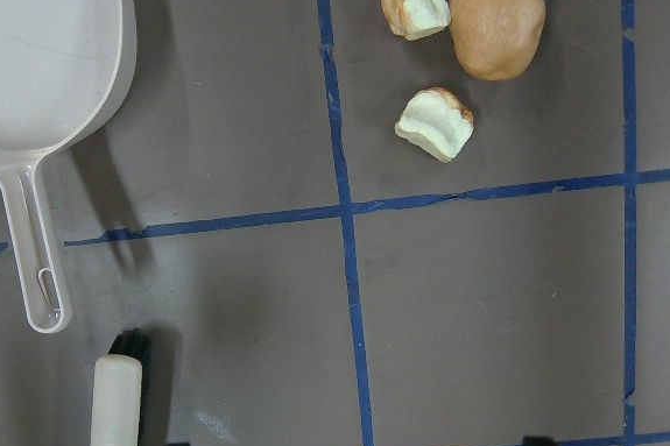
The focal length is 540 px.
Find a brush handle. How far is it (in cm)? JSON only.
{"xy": [117, 394], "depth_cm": 44.1}
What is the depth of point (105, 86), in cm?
44.7
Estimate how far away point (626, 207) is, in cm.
45.2
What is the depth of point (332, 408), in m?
0.497
